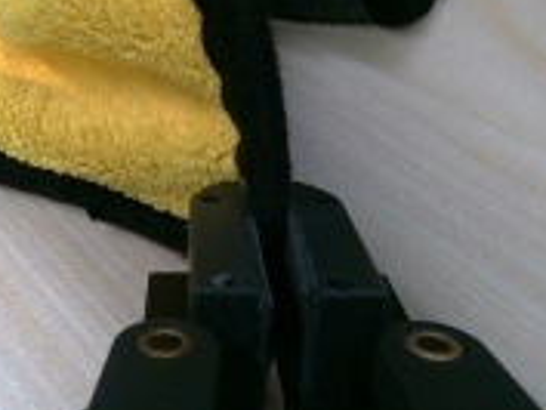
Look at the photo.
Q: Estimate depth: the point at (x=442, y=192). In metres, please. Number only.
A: 0.136
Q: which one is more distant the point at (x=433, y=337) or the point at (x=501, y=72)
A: point at (x=501, y=72)
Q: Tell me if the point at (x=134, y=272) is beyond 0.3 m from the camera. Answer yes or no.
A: No.
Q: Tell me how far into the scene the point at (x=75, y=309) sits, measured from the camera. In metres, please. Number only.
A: 0.128
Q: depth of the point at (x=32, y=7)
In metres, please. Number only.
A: 0.115
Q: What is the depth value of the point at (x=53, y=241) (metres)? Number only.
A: 0.134
